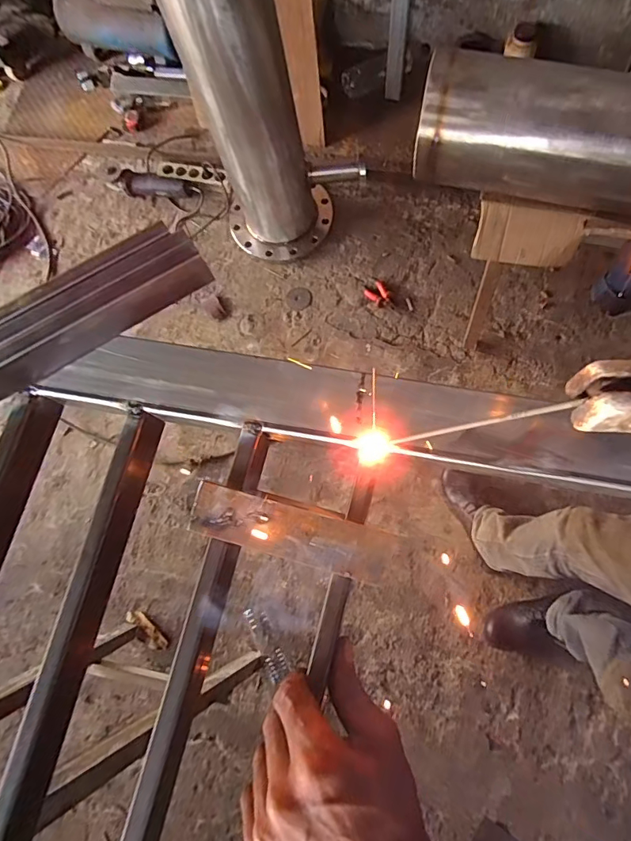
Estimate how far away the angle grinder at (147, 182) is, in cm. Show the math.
Edges: (108, 180), (198, 192)
Real span ~ 30.1 cm
Apparent span = sqrt((198 - 108)**2 + (192 - 180)**2) = 91 px
Focal length ~ 470 px
Distance from the camera = focal length * real span / apparent span = 470 * 30.1 / 91 = 155.5 cm
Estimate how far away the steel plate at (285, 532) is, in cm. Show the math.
Edges: (192, 504), (406, 565)
Real span ~ 14.3 cm
Apparent span = sqrt((406 - 192)**2 + (565 - 504)**2) = 223 px
Distance from the camera = focal length * real span / apparent span = 470 * 14.3 / 223 = 30.1 cm
